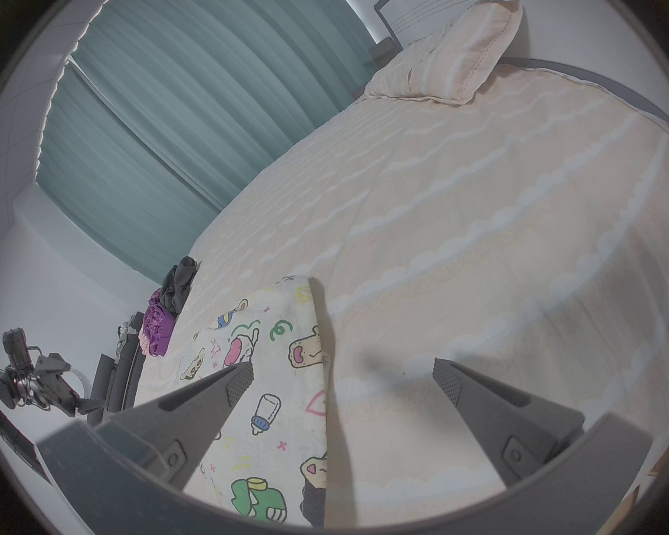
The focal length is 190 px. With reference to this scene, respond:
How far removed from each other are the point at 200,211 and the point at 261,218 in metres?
1.498

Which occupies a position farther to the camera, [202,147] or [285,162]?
[202,147]

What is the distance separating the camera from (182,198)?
4.521ft

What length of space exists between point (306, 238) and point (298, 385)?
8.00 inches

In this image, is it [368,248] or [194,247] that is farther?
[194,247]

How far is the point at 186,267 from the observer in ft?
2.135

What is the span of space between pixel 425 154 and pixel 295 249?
9.22 inches

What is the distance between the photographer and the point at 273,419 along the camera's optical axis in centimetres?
12.4

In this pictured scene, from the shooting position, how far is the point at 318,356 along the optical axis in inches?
5.79

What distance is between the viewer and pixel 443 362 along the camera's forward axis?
80 millimetres

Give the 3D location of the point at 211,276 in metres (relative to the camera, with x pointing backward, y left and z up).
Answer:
(-0.504, 0.360, -0.027)

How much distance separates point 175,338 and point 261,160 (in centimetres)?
135.5

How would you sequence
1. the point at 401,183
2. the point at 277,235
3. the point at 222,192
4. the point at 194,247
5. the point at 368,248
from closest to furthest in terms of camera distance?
the point at 368,248
the point at 401,183
the point at 277,235
the point at 194,247
the point at 222,192

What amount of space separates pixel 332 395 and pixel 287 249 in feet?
0.732

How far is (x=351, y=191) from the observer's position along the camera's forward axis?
287 mm

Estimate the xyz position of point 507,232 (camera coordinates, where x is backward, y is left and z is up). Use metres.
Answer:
(-0.119, -0.138, 0.028)

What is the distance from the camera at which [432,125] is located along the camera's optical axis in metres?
0.268

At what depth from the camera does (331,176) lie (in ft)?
1.220

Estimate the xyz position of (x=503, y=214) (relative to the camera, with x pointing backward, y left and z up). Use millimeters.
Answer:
(-127, -145, 46)

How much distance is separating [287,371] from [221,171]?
1.692 metres

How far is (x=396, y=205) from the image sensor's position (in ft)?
0.690

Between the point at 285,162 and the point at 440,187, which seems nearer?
the point at 440,187

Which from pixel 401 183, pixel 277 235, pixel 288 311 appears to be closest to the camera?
pixel 288 311
